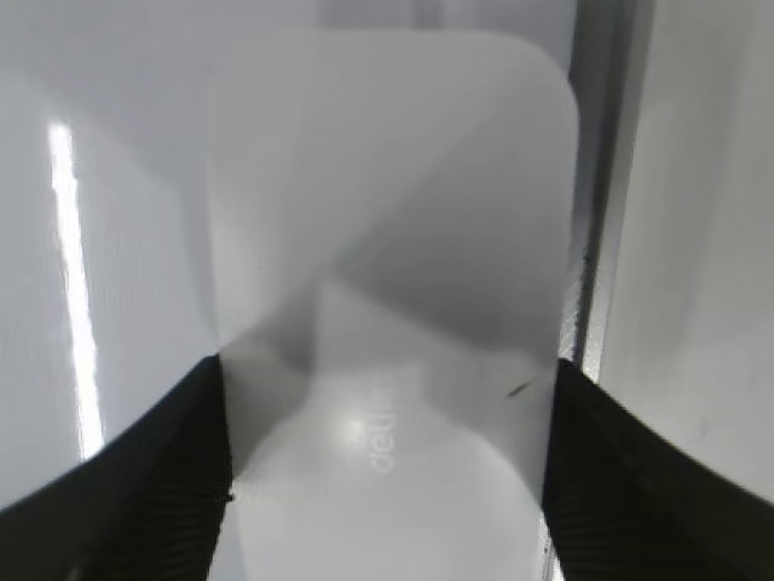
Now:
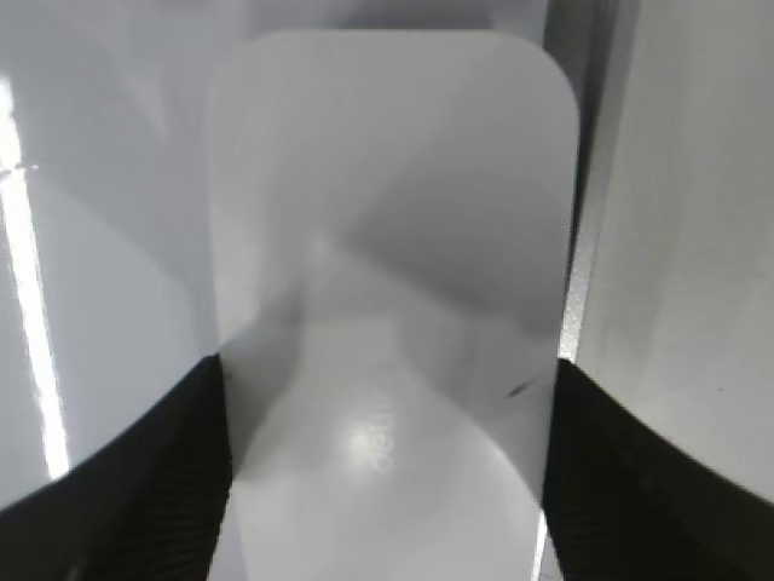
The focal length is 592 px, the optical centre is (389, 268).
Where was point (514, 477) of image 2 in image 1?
moved
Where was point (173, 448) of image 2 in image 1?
on the gripper
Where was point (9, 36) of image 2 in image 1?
[143, 59]
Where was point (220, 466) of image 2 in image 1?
on the gripper
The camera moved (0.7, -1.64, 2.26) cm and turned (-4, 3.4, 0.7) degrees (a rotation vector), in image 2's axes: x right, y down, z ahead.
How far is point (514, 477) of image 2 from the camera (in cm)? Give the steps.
Same point in image 1: it moved, so can't triangulate
Depth ≈ 11.0 cm
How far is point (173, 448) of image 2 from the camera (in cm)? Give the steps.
Same point in image 1: it moves with the camera, so can't triangulate
Depth ≈ 8.4 cm
